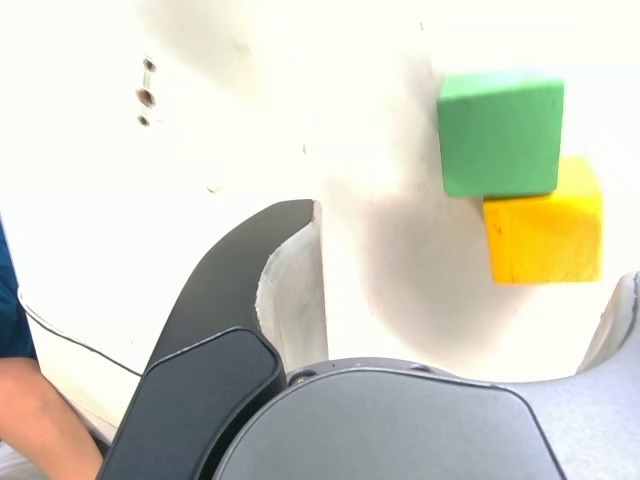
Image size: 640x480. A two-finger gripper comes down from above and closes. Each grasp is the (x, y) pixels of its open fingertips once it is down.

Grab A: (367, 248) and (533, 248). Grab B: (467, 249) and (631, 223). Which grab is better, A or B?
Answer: B

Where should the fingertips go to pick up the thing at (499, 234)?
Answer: [[429, 178], [624, 147]]

